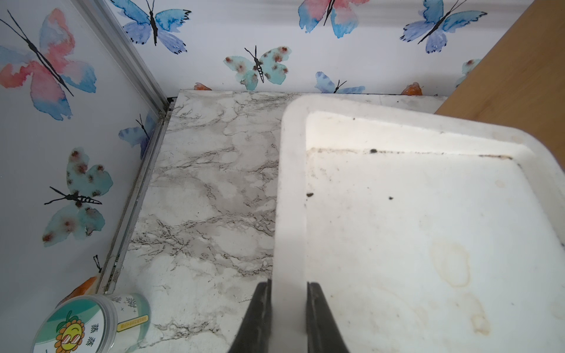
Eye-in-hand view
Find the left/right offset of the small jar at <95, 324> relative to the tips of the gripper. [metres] The TCP must translate sideways to align with the small jar at <95, 324>, by 0.222 metres left.
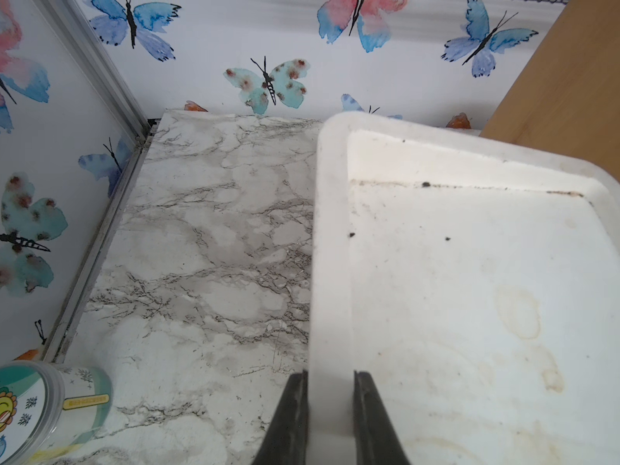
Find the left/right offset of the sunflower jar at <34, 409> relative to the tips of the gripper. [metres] The TCP must translate sideways to align with the sunflower jar at <34, 409>, by 0.253 metres left.
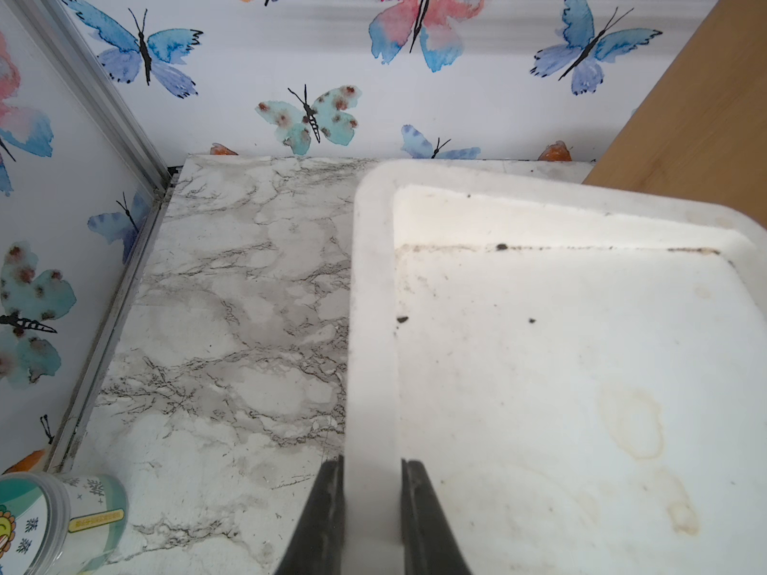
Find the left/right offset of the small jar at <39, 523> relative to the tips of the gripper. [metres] The TCP must translate sideways to align with the small jar at <39, 523>, by 0.238 metres left.
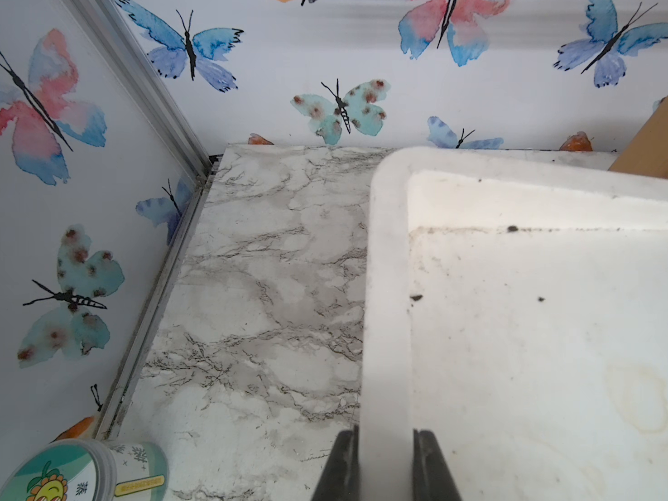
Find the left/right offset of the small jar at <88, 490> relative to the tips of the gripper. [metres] The TCP must translate sideways to align with the small jar at <88, 490>, by 0.229 metres left.
